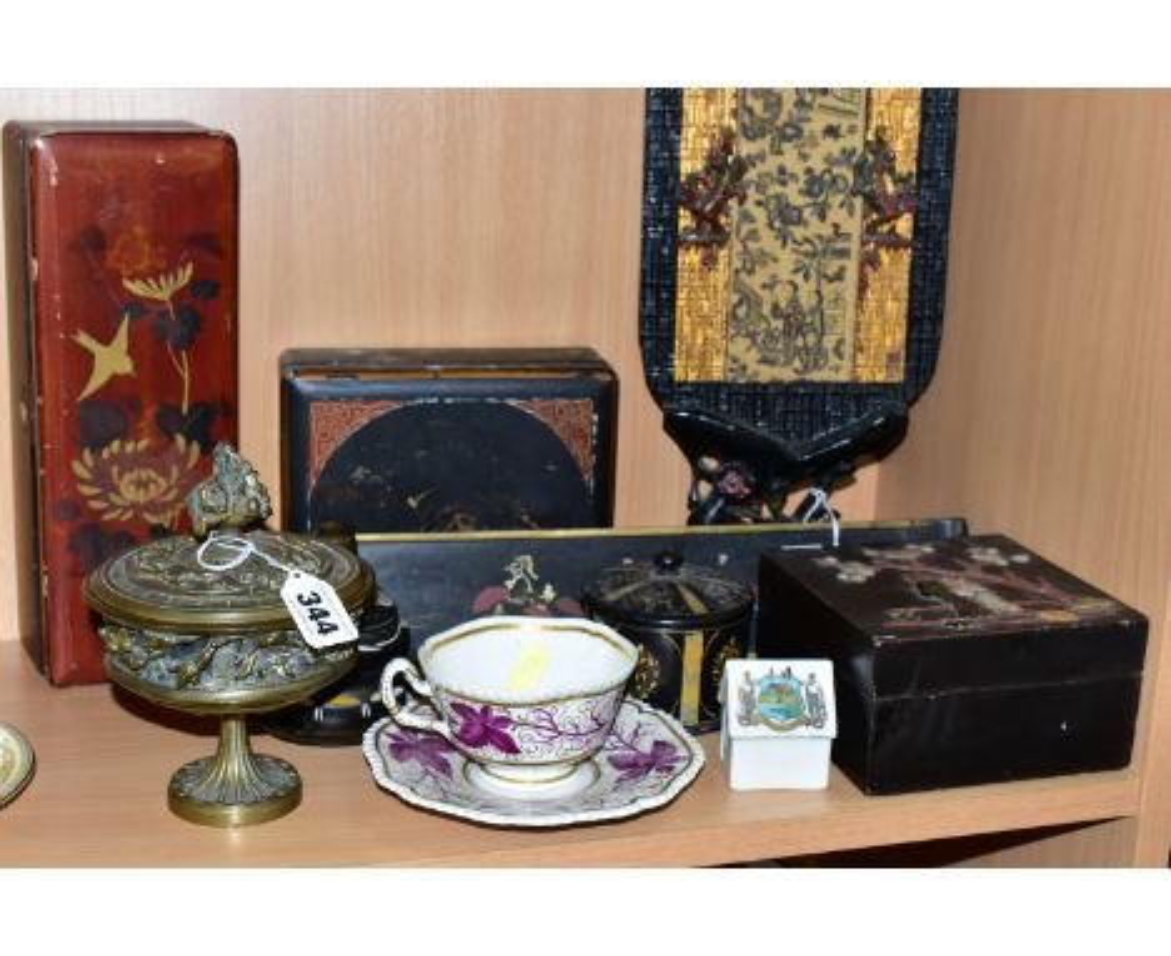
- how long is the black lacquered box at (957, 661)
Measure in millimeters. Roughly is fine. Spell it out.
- One hundred sixty-eight millimetres
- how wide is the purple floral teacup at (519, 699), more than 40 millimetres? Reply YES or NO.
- YES
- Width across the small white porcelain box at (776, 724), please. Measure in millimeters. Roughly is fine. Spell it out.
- Forty-nine millimetres
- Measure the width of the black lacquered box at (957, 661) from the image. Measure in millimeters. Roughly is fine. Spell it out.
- One hundred twelve millimetres
